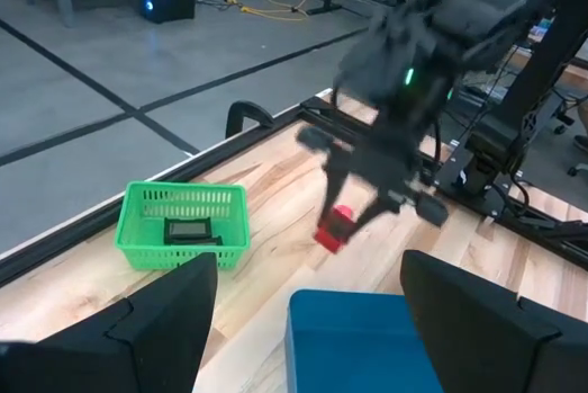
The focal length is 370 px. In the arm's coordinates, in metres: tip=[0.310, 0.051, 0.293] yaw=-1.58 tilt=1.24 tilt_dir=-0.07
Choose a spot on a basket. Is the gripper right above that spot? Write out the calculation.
Basket: at (157, 201)
Where the gripper would land: below the picture
Offset right in the picture ≈ -0.135 m
Offset up in the picture ≈ 0.316 m
Picture right, in the arm's axes = (cos(yaw), sin(yaw)) = (cos(-1.58), sin(-1.58)) = (-0.009, -1.000)
Picture up, in the arm's axes = (-sin(yaw), cos(yaw)) = (1.000, -0.009)
Move = offset right × picture right + offset up × picture up = -0.135 × (-0.009, -1.000) + 0.316 × (1.000, -0.009) = (0.317, 0.132) m
Goal = tip + move = (0.310, 0.051) + (0.317, 0.132) = (0.627, 0.183) m
Distance to move = √(0.317² + 0.132²) = 0.343 m
Lined up (within 0.02 m)? 0.343 ≥ 0.02, so no
